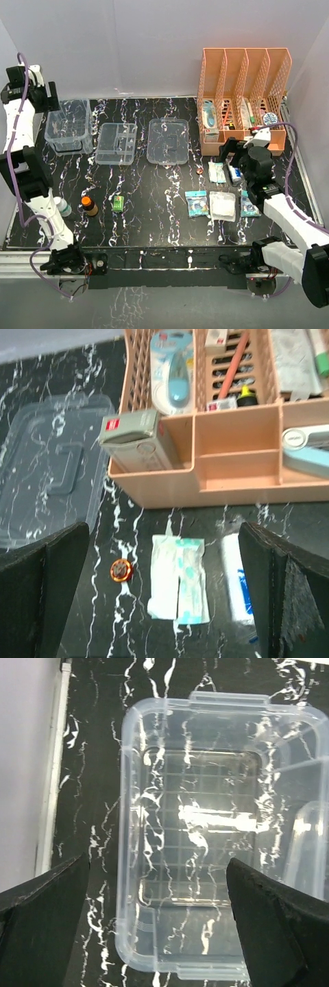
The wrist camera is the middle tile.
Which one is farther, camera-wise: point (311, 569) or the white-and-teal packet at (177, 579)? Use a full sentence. Of point (311, 569) and the white-and-teal packet at (177, 579), the one farther from the camera is the white-and-teal packet at (177, 579).
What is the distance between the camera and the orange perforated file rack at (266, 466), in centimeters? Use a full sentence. The orange perforated file rack at (266, 466) has a depth from the camera of 27.7 cm.
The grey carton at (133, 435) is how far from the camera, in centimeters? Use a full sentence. Measured from the camera, the grey carton at (133, 435) is 23.6 cm away.
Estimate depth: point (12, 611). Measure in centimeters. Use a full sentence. Seen from the camera, point (12, 611) lies at a depth of 7.9 cm.
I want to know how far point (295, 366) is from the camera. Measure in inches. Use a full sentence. The distance between the lens and point (295, 366) is 12.9 in.
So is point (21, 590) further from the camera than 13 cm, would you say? no
